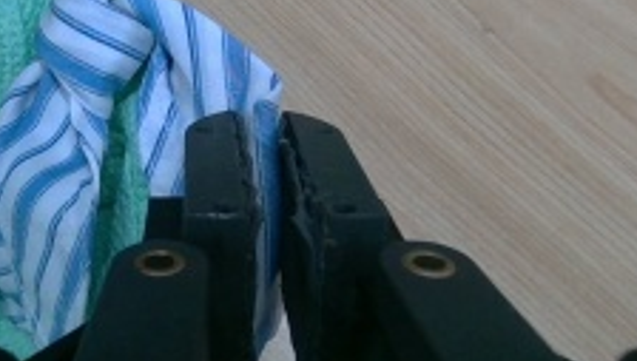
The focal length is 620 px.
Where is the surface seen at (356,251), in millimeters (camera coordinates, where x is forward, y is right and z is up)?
(75, 4, -8)

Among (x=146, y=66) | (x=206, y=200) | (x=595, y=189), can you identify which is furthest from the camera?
(x=595, y=189)

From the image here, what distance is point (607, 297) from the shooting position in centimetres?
18.9

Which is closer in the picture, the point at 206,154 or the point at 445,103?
the point at 206,154

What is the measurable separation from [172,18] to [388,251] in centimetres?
4.7

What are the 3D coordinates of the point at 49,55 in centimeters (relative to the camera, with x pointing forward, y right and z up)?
(9.1, -4.2, 2.0)

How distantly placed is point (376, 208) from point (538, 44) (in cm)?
16.1

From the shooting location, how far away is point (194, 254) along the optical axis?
6.9 cm

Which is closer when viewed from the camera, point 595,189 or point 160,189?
point 160,189

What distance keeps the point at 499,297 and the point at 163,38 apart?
0.058 m

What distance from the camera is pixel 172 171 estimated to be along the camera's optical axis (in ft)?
0.310

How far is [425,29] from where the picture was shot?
210mm

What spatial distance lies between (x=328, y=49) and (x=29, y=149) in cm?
12.5

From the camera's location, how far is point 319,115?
194mm

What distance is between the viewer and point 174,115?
0.095 m

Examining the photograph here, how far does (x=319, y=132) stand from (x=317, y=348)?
3.1 cm

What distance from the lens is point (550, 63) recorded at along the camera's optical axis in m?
0.213

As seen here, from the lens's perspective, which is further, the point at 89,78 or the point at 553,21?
the point at 553,21

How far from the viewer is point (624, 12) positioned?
0.224 metres

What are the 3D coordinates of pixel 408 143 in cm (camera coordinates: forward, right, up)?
(19.5, 2.6, 1.2)

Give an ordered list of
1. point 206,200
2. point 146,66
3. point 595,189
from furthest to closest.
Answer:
point 595,189, point 146,66, point 206,200

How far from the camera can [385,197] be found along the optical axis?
7.39 inches

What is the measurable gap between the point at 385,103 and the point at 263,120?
0.363ft
